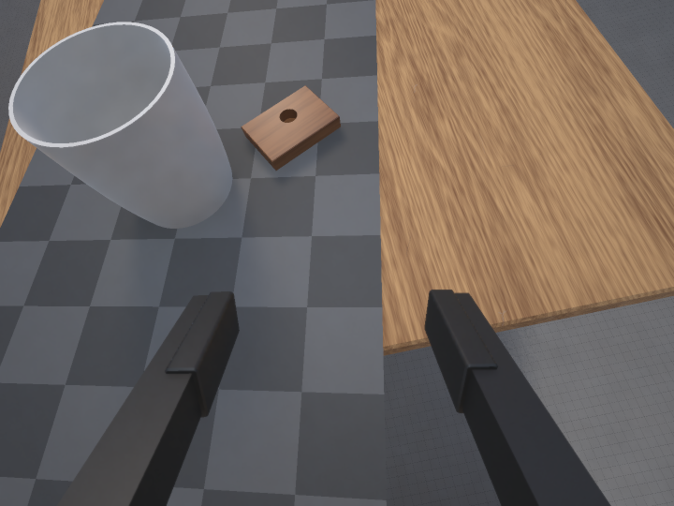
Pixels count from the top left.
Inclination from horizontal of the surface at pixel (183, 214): 82 degrees
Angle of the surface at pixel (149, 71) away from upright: 2 degrees
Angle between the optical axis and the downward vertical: 24 degrees
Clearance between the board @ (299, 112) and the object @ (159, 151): 2.1 centimeters
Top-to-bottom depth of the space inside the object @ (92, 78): 8.8 centimeters
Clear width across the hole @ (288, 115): 1.4 centimeters
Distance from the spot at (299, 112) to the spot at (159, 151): 11.7 centimeters
